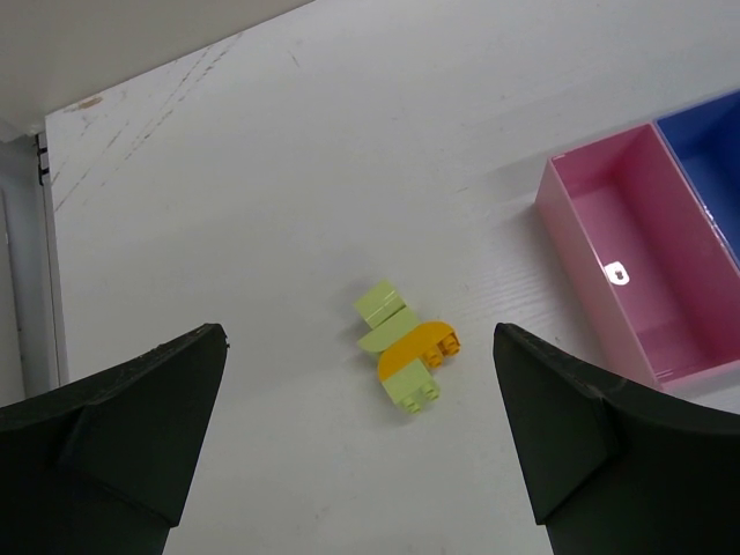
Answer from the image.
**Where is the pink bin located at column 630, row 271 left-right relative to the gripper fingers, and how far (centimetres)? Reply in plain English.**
The side-to-side move that centers the gripper on the pink bin located at column 630, row 271 is 20.5 centimetres right.

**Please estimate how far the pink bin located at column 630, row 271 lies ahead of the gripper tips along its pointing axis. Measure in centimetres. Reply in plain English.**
In the pointing direction, the distance still to close between the jaws and the pink bin located at column 630, row 271 is 14.4 centimetres.

